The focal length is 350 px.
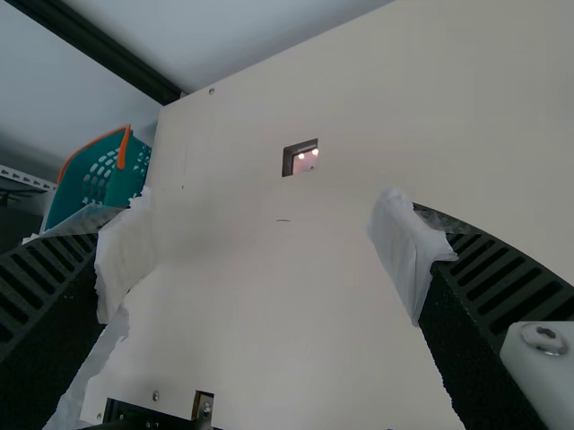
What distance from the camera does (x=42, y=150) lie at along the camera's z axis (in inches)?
44.32

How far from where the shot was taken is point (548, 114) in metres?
0.362

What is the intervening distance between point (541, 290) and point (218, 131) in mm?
642

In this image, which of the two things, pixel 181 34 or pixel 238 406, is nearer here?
pixel 238 406

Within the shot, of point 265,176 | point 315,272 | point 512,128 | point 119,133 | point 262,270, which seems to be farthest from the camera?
point 119,133

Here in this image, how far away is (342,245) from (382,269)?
6.1 centimetres

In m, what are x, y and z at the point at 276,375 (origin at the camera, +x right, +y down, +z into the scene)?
(-0.014, 0.207, 0.449)

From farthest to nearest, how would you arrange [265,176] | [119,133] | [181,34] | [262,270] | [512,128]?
[119,133] > [181,34] > [265,176] > [262,270] > [512,128]

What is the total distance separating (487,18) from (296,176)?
0.312m

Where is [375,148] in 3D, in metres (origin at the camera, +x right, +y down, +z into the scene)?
(0.115, -0.087, 0.464)

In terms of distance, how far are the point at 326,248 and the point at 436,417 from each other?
0.713ft

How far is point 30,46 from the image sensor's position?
27.63 inches

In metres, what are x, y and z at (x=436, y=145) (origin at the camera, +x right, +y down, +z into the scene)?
(0.178, -0.083, 0.419)

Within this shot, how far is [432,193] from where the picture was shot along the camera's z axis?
0.405 m

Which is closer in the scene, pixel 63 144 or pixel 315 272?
pixel 315 272

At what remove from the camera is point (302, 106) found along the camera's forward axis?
55.8cm

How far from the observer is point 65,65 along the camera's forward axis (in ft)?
2.458

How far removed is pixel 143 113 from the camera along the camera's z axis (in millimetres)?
896

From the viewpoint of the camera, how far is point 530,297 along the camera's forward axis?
68 mm

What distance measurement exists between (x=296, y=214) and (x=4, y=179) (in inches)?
42.00

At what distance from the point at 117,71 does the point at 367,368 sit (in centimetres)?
71.8

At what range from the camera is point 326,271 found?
453 millimetres

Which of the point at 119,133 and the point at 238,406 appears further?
the point at 119,133
